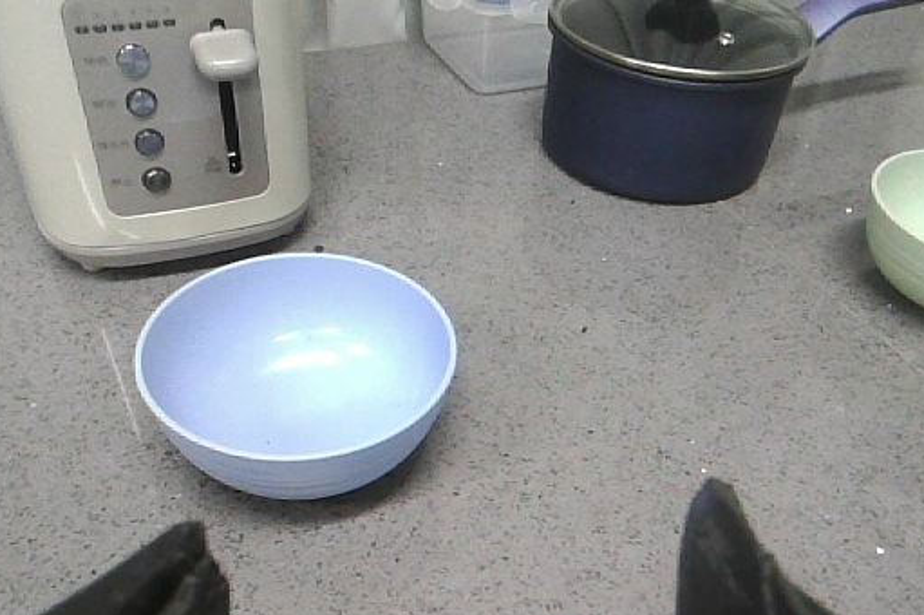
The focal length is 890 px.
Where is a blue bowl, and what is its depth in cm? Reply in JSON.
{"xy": [295, 371], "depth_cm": 42.9}
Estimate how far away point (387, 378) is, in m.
0.421
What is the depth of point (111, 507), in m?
0.380
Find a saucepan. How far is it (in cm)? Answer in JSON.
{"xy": [664, 98], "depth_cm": 53.5}
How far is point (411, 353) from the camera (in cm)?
41.5
